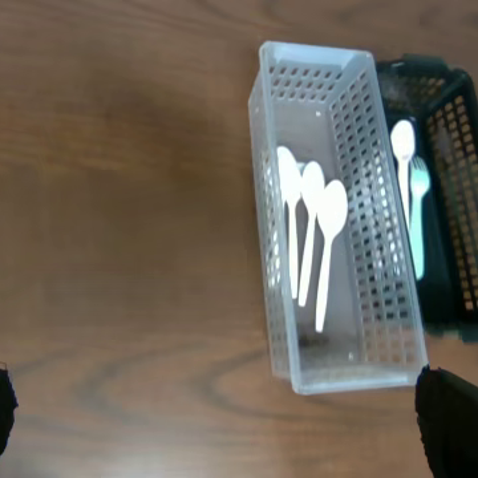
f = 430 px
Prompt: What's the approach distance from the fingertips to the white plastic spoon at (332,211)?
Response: 14.9 in

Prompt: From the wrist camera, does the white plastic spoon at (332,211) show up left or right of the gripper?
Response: right

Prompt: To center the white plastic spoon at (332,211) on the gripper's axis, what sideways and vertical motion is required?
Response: right 5.4 in, then down 4.4 in

